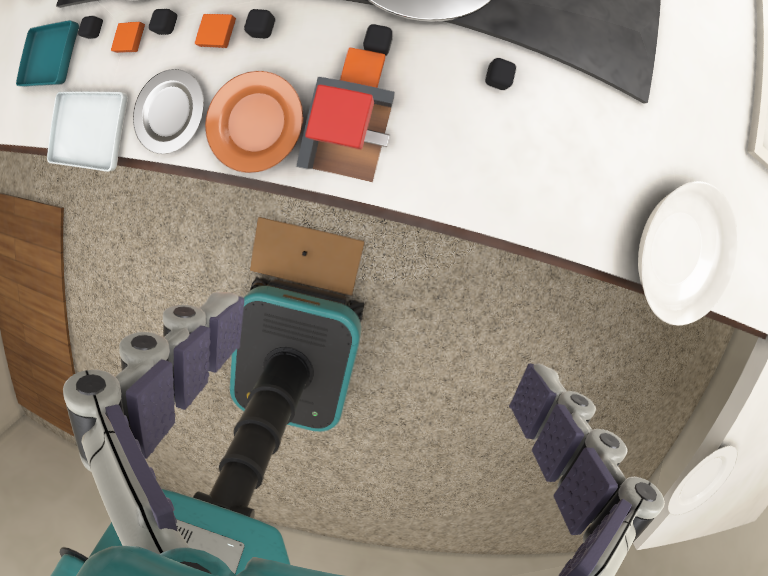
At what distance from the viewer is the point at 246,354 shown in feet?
4.478

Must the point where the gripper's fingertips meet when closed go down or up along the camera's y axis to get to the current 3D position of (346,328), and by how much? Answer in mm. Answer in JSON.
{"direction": "down", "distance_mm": 115}

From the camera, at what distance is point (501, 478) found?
1.857 meters

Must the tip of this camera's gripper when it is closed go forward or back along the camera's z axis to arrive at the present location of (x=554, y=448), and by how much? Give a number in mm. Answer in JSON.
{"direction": "back", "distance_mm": 36}

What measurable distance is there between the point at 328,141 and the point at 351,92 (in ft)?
0.159

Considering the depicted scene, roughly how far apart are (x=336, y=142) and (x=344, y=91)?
4.7 centimetres

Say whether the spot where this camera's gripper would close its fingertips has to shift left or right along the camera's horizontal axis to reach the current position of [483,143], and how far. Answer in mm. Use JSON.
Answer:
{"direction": "right", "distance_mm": 136}

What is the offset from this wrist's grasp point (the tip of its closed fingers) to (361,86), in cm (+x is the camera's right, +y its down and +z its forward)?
(-2.8, -27.9, 28.1)

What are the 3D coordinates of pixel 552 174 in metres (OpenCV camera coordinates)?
(0.242, -0.163, 0.490)

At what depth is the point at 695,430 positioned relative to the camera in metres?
1.674

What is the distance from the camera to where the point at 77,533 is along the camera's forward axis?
1364 millimetres

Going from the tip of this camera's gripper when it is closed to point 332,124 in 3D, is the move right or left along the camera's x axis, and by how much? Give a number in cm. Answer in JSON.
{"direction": "left", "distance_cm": 4.5}

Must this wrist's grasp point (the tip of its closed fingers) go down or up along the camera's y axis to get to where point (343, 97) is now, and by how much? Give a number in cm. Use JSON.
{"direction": "up", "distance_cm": 19.3}

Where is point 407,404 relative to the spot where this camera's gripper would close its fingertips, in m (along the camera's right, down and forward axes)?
(0.109, 0.513, 1.551)

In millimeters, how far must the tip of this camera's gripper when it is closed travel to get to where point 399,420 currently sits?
1694

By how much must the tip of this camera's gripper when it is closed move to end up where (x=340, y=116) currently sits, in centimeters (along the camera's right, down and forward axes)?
(-3.8, -17.6, 15.8)

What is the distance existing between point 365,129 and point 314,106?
0.051 metres

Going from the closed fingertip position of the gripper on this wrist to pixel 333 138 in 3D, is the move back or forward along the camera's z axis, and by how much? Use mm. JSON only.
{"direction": "forward", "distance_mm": 164}

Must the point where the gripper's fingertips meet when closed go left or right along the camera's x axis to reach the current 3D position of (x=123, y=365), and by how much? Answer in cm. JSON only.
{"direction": "left", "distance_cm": 7.2}

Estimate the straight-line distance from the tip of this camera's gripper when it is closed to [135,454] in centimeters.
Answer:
10.2
